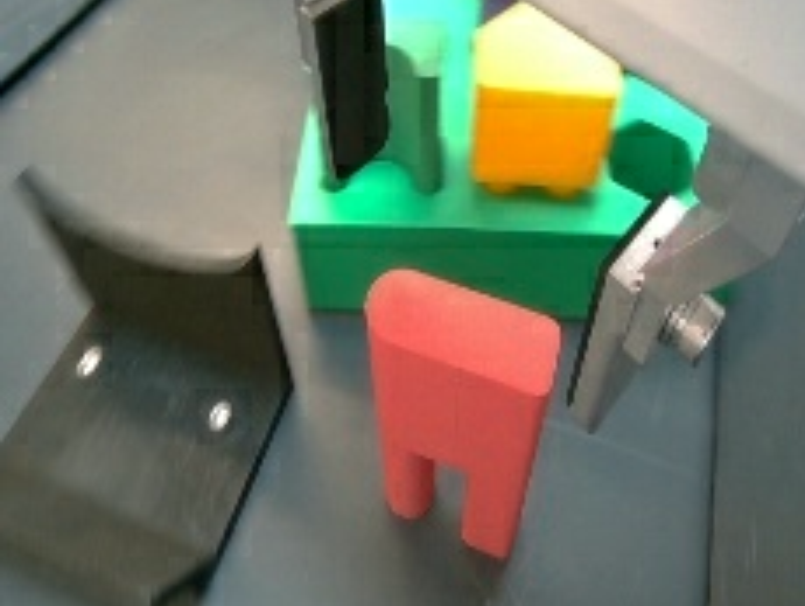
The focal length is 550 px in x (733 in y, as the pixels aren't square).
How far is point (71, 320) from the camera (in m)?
0.300
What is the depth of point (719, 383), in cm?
27.7
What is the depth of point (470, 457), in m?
0.196
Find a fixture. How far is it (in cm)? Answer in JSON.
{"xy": [141, 404], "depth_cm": 26.8}
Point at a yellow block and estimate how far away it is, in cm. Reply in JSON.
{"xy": [544, 106], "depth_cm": 23.8}
